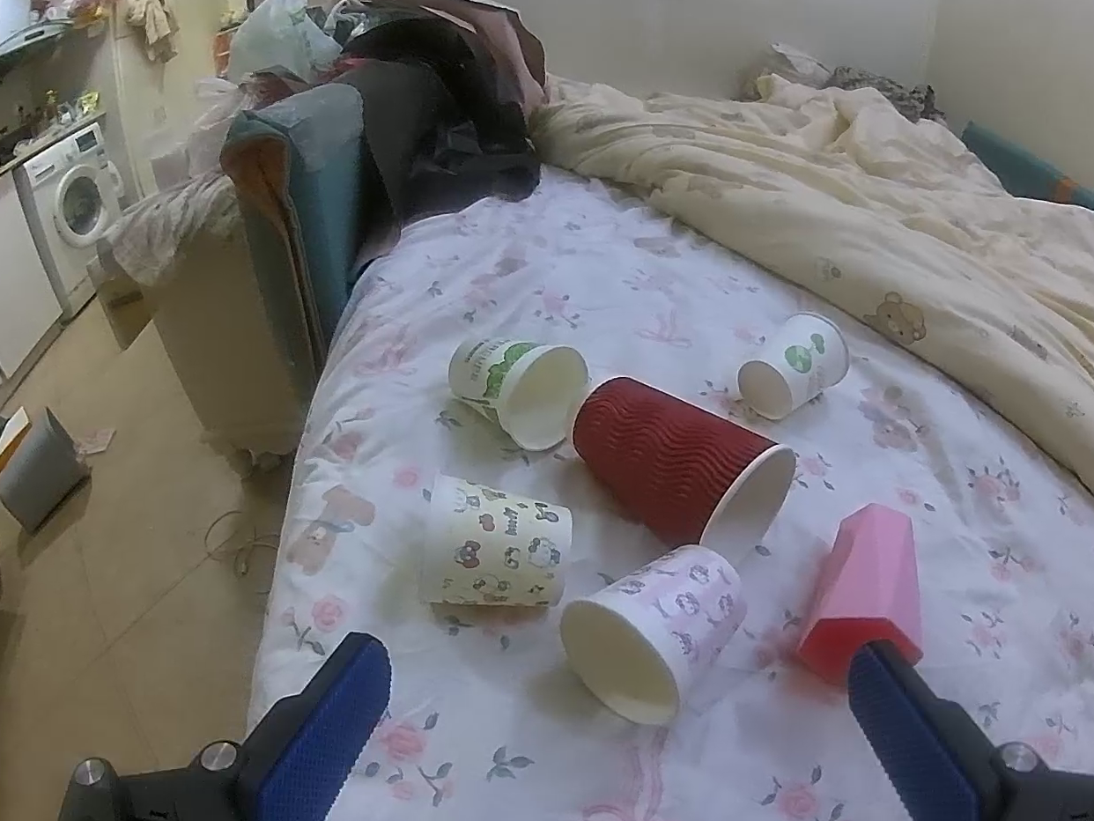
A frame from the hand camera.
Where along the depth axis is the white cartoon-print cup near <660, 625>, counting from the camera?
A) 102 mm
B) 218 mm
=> B
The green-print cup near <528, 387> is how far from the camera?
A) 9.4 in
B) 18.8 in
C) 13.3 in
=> C
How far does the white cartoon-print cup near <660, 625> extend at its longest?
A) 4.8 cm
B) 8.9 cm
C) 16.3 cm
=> B
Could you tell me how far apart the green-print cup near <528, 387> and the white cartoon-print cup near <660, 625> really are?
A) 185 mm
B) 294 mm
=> A
